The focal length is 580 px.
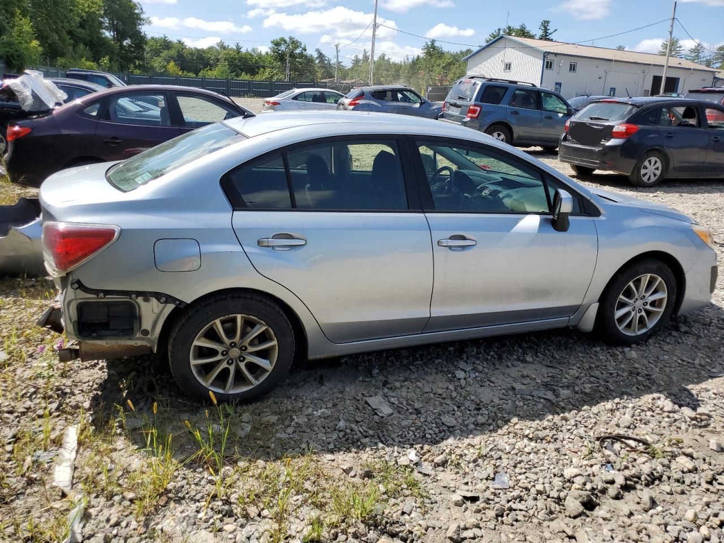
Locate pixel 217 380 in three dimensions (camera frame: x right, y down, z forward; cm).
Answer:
(-84, 63, 335)

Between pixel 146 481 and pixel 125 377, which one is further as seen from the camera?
pixel 125 377

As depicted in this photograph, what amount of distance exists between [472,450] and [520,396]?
703mm

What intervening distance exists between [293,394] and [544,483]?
154cm

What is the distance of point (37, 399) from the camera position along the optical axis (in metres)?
3.40

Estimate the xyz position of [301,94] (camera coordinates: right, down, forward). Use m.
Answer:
(-2.47, -7.28, 23.75)

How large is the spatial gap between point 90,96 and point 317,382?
19.7 ft

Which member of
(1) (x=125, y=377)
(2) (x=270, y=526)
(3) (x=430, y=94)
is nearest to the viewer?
(2) (x=270, y=526)

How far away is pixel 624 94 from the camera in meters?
46.6

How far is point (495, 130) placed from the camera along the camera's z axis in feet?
47.8

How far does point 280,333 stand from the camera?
3.30 m

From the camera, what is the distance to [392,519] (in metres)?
2.62

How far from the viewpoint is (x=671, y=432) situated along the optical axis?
3363mm

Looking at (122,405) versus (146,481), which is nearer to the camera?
(146,481)

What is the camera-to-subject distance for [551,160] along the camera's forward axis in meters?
14.6

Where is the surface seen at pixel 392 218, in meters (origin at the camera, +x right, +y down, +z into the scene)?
(0.19, -0.32, 3.50)

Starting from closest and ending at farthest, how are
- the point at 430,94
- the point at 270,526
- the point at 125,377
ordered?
1. the point at 270,526
2. the point at 125,377
3. the point at 430,94

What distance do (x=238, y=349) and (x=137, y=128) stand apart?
5.50 meters

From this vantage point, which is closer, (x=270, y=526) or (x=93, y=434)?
(x=270, y=526)

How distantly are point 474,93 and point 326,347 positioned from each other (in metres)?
12.3

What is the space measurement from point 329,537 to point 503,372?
75.0 inches

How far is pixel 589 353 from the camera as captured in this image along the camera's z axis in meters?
4.27

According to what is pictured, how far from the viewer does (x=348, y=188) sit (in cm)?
354
